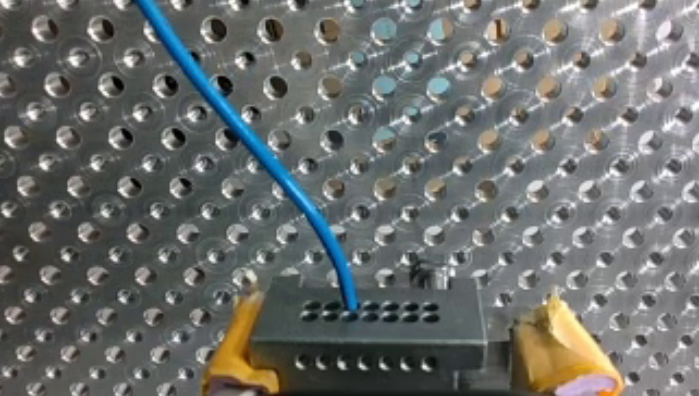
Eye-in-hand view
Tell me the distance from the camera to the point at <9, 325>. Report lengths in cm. 30.4 centimetres.
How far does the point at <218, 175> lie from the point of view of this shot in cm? 26.6 centimetres.
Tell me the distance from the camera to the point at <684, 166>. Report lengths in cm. 24.9 centimetres.
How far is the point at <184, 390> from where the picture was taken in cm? 31.1 centimetres.
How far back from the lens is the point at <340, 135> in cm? 25.9 centimetres.
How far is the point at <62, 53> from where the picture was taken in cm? 25.1 centimetres.
